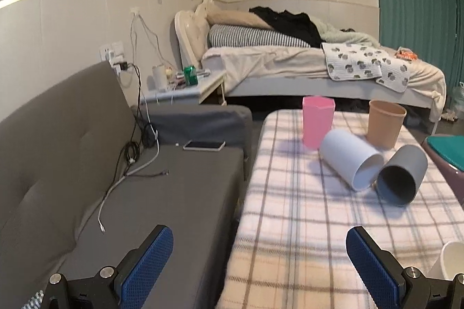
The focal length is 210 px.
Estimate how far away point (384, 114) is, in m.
0.365
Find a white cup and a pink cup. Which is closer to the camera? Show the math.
White cup: at (349, 158), depth ~ 29.8 cm
Pink cup: at (317, 124), depth ~ 38.6 cm
Comparison: 29.8 < 38.6
Closer to the camera: white cup
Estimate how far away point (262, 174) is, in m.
0.367
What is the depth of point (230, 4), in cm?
222.7
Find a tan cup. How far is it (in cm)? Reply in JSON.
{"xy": [385, 128], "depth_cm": 38.3}
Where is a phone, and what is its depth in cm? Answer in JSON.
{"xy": [204, 146], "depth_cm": 83.4}
